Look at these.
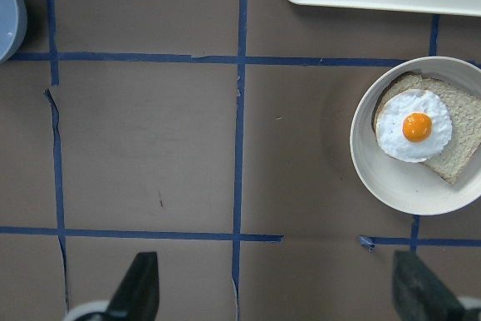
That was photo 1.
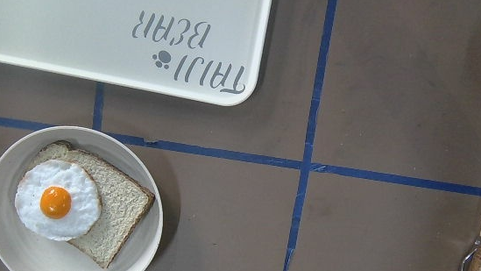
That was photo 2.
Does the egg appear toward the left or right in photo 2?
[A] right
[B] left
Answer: [B] left
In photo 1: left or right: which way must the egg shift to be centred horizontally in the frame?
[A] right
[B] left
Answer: [B] left
